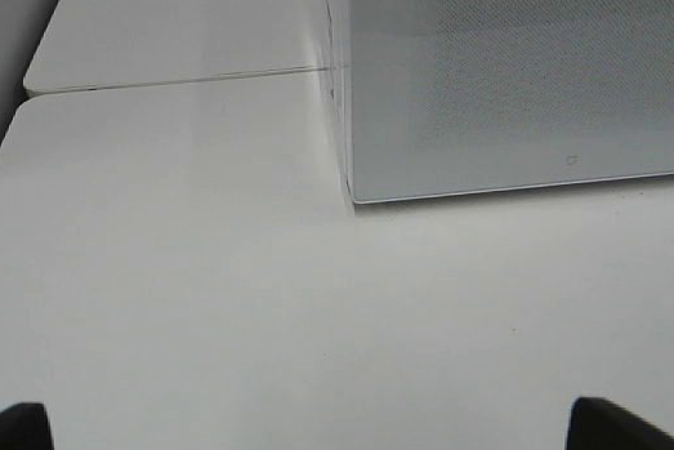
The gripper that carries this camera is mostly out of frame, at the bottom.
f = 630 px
1. Fingertips: closer than 500mm to the white box-shaped microwave oven? Write 1 for yes and 0 for no.
1
